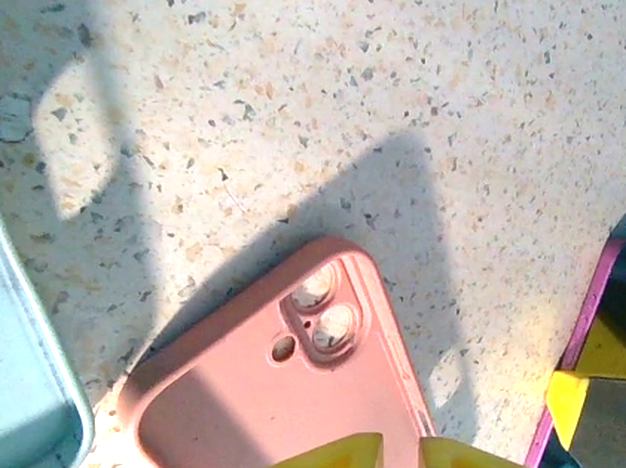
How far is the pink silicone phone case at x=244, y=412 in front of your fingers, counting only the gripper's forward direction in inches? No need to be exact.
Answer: 2 in.
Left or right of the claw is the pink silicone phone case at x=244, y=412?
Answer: Left.
